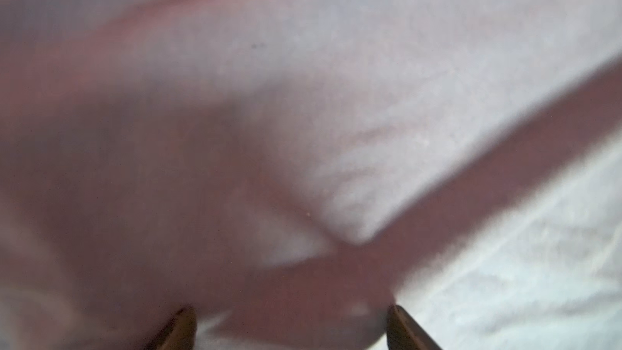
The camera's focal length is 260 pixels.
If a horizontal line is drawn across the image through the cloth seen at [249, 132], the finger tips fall below it.
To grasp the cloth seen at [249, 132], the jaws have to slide left.
